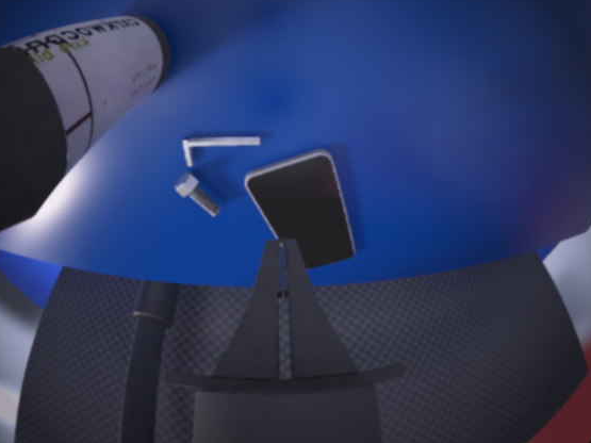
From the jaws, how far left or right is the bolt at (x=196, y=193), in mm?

It comes to 72 mm to the left.

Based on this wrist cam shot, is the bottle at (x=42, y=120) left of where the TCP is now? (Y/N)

Y

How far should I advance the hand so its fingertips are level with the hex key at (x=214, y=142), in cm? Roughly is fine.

Close to 8 cm.

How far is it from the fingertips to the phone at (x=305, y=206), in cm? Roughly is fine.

9 cm away.

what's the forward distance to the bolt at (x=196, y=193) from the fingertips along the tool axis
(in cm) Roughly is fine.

7 cm forward.

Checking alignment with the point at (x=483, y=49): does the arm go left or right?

The answer is right.

